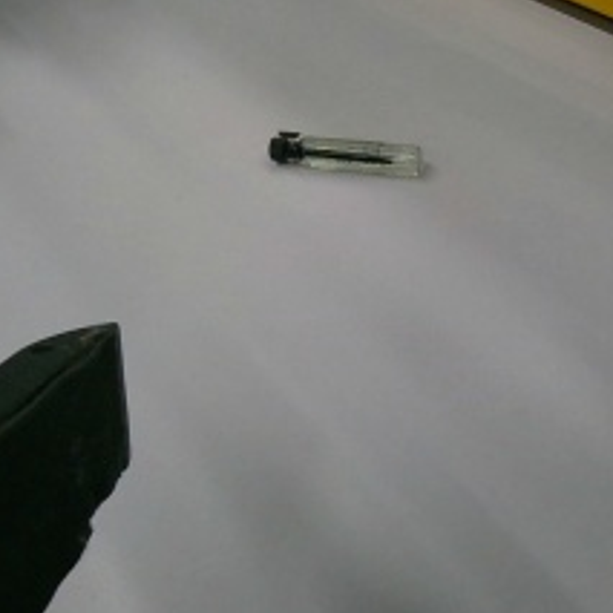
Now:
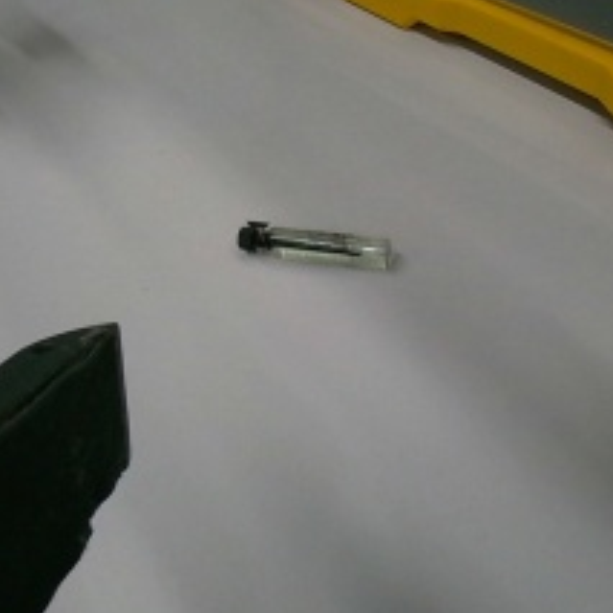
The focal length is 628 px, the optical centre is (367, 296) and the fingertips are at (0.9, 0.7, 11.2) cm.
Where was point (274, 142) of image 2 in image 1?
[298, 63]
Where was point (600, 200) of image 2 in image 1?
out of view
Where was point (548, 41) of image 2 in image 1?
out of view
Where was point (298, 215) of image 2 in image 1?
[326, 125]
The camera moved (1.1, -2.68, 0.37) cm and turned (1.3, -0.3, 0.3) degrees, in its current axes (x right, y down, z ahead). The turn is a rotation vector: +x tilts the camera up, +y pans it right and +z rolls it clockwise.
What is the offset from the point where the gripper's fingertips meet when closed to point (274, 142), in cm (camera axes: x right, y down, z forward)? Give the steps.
In image 1: (298, 63)
Lens distortion: small
Corrected for the turn = (298, 63) rotated by (-1.3, 0.3, -0.3) degrees = (301, 80)
Parallax in y = 80 - 142 = -62 px
Pixels from centre = 80 - 296 = -216 px
Depth = (focal length * move down - pixels from centre * move ahead) / parallax = (628 * (-2.68) - (-216) * 0.37) / (-62) = (-1683.04 - (-79.92)) / (-62) = -1603.12 / (-62) = 25.9 cm
Right of the camera = (x - centre x) * depth / focal length = (274 - 367) * 25.9 / 628 = -3.8 cm
Down from the camera = (y - centre y) * depth / focal length = (142 - 296) * 25.9 / 628 = -6.4 cm
Offset = (right, down, depth) - fingertips = (-3.8, -6.4, 25.9) - (0.9, 0.7, 11.2) = (-4.7, -7.1, 14.7) cm
Is that point where the fingertips would close? no
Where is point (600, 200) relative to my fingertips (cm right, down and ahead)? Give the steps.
In image 1: out of view, so can't triangulate
Depth ≈ 22.4 cm
Right of the camera = (x - centre x) * depth / focal length = (600 - 367) * 22.4 / 628 = 8.3 cm
Down from the camera = (y - centre y) * depth / focal length = (200 - 296) * 22.4 / 628 = -3.4 cm
Offset = (right, down, depth) - fingertips = (8.3, -3.4, 22.4) - (0.9, 0.7, 11.2) = (7.4, -4.1, 11.2) cm
Is that point where the fingertips would close? no
